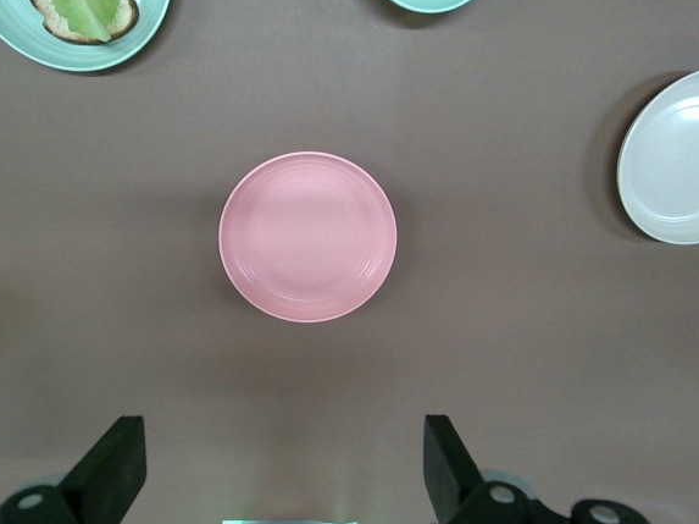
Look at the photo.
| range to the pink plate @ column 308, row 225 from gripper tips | 39 centimetres |
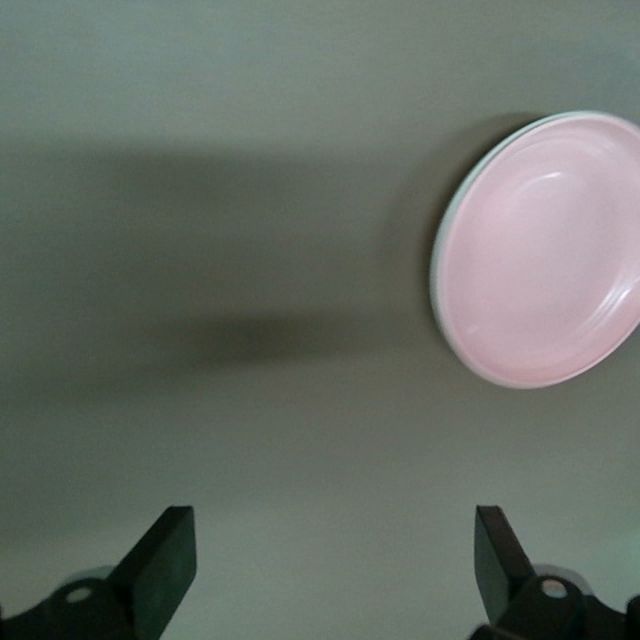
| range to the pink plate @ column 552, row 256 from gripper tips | 29 centimetres |
